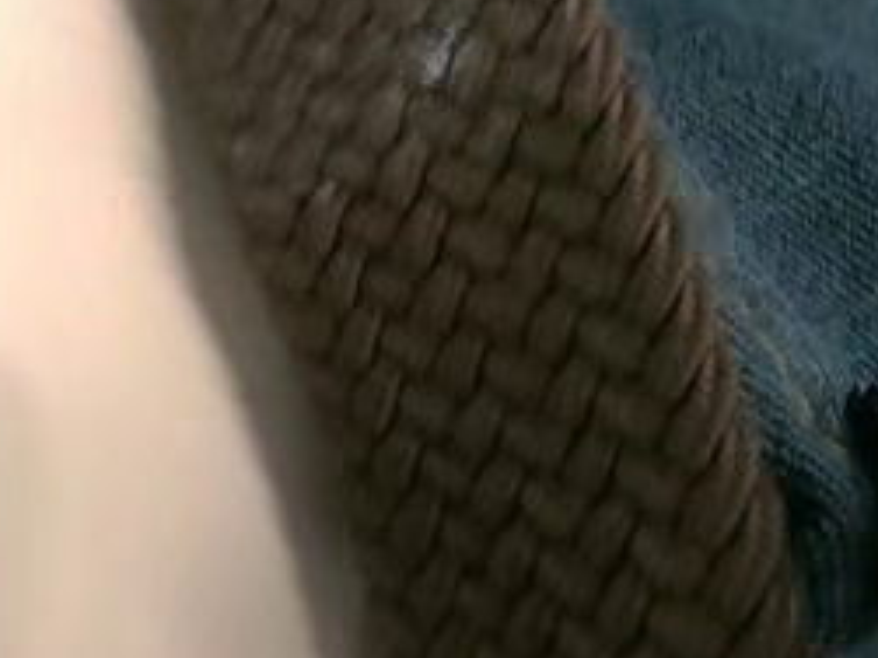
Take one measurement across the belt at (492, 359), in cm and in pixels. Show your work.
True size ~ 2.8 cm
Edge pixels: (319, 412), (711, 293)
Size in the image = sqrt((711 - 319)**2 + (412 - 293)**2) = 410 px
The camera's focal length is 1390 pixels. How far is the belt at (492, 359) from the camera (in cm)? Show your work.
Depth = focal length * true size / size in the image = 1390 * 2.8 / 410 = 9.5 cm
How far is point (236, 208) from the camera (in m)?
0.103
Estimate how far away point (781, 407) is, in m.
0.093
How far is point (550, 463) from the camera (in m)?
0.090
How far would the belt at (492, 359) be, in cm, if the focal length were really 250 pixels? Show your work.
Depth = focal length * true size / size in the image = 250 * 2.8 / 410 = 1.7 cm
